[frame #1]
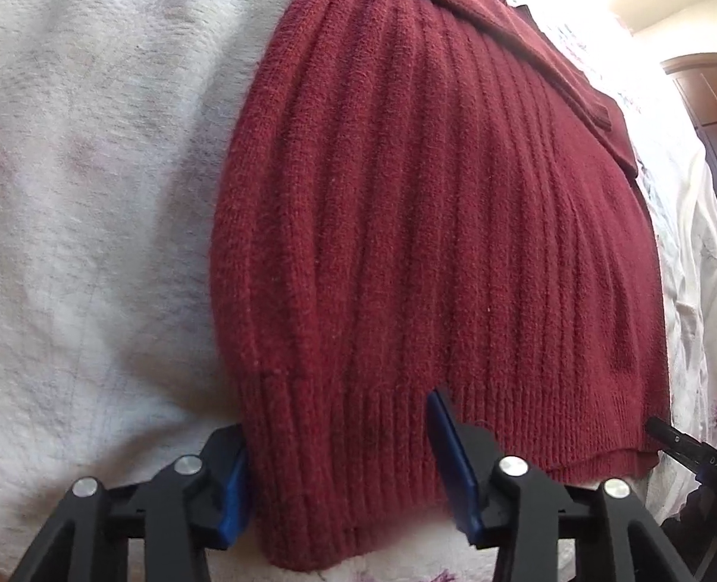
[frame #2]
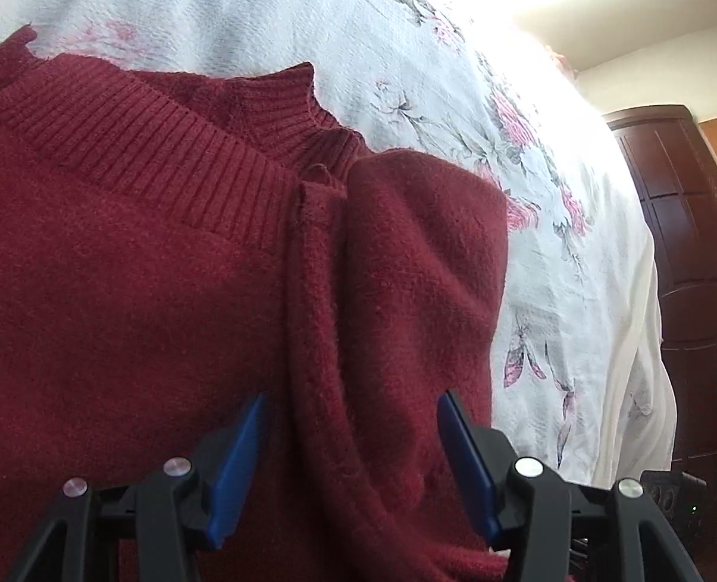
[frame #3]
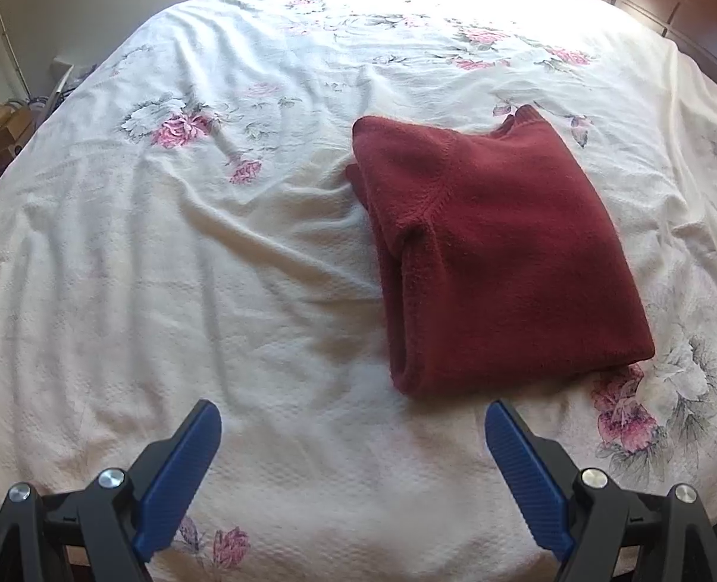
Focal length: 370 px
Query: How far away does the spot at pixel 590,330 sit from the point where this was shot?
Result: approx. 240 mm
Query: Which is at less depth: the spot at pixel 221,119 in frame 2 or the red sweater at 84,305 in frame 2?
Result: the red sweater at 84,305 in frame 2
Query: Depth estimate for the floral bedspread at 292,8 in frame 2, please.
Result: approx. 254 mm
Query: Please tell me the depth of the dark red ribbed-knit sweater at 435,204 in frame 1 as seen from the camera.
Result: approx. 159 mm
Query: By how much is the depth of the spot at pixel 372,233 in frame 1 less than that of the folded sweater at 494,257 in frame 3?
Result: 120 mm
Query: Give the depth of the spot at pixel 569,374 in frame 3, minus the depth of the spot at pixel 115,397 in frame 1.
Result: 167 mm
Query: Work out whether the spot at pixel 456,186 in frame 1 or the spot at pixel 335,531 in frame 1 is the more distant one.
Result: the spot at pixel 456,186 in frame 1
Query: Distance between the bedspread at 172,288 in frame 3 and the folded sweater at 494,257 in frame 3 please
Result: approx. 274 mm
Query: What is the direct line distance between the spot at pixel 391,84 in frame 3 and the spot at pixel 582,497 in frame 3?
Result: approx. 620 mm
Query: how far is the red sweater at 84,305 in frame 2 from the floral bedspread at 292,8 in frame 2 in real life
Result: approx. 306 mm
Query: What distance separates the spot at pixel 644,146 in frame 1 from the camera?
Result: approx. 519 mm
